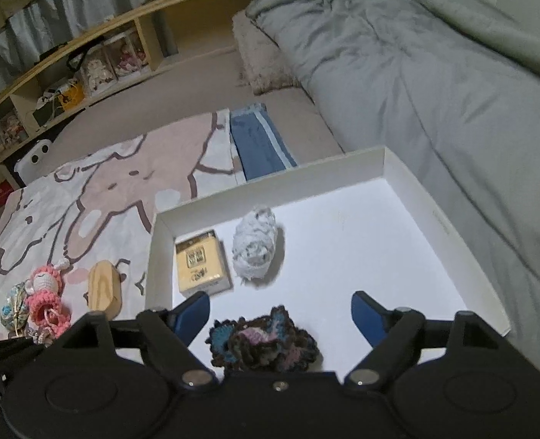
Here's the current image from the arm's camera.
How far away does the wooden shelf seen at [96, 46] sit from the point where this was shot?
(A) 0.881 m (B) 1.878 m
(A)

What's the additional depth of the spot at pixel [136, 39] compared with the spot at pixel [283, 37]?
(A) 0.298 m (B) 0.428 m
(A)

what depth is the spot at pixel [157, 75] at
(A) 0.977 m (B) 1.963 m
(A)

